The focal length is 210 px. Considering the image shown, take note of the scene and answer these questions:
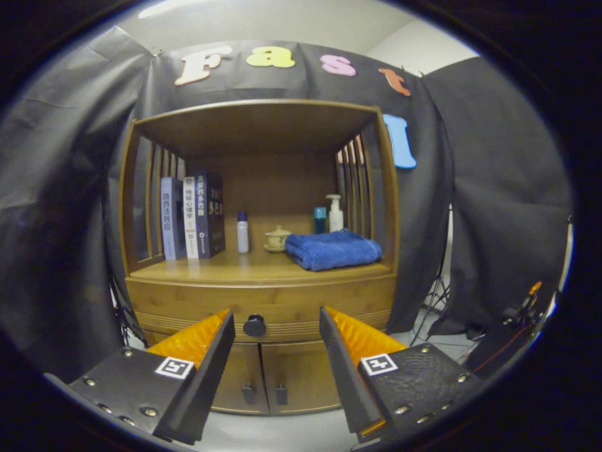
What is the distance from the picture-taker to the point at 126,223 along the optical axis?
0.310m

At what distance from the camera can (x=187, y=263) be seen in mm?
445

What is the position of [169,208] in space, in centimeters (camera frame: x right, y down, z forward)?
(-34.7, -5.7, 46.6)

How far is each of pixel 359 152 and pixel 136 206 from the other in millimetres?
809

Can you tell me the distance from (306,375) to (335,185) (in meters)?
0.681

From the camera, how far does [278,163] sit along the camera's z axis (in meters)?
0.695

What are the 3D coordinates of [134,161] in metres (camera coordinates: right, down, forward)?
(-0.367, -0.175, 0.327)

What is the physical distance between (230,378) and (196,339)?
408mm

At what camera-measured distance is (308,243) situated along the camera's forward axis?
41.7cm

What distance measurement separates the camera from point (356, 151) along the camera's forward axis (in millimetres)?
538

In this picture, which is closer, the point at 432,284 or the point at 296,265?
the point at 296,265

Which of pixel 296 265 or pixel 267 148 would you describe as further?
pixel 267 148

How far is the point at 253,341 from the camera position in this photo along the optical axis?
32.2cm

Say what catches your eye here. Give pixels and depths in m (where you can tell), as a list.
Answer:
- table (198, 271): 0.381 m
- wooden cabinet (138, 301): 0.288 m
- small white bottle (243, 231): 0.589 m
- pump bottle (335, 214): 0.636 m
- little teapot (277, 238): 0.584 m
- floor (286, 433)

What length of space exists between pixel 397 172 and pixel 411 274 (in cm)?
55.5

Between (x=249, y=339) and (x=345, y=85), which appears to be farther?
(x=345, y=85)

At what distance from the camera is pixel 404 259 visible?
33.57 inches

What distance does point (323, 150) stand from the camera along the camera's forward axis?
2.201 feet
